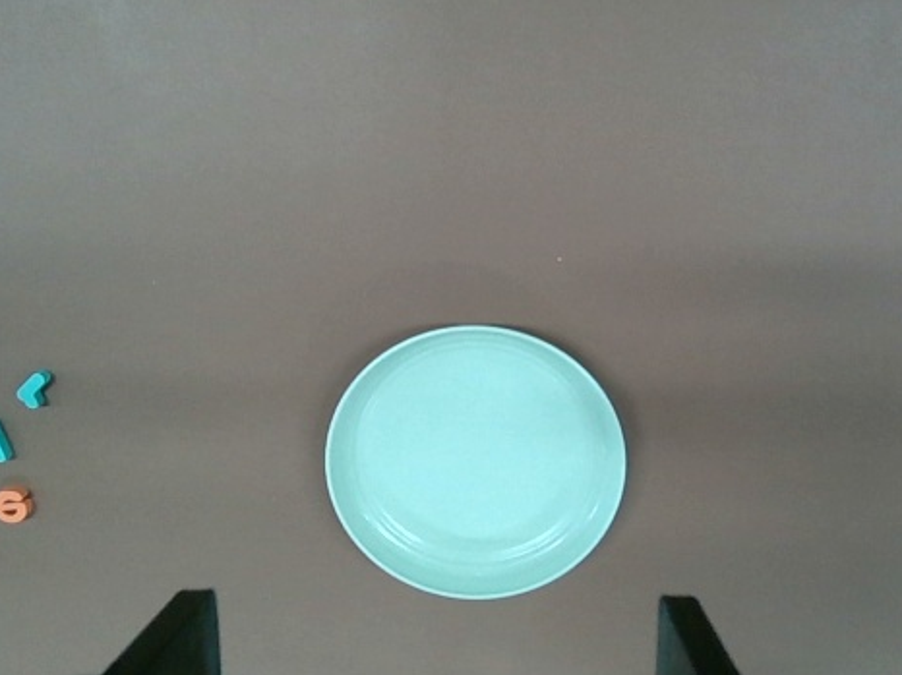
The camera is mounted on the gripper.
sideways offset of the round mint-green plate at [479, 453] from fingertips - Right: 0.3 centimetres
